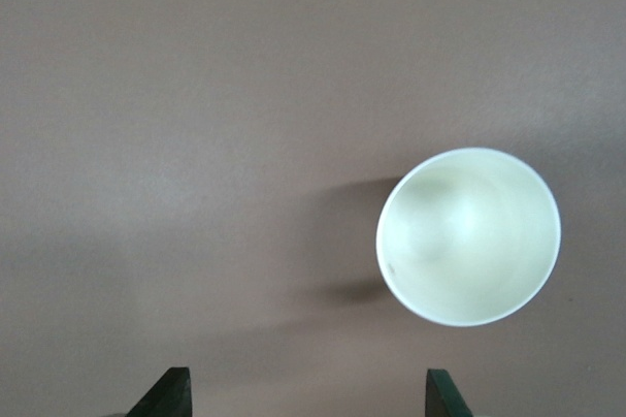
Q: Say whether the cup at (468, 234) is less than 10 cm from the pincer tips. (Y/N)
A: N
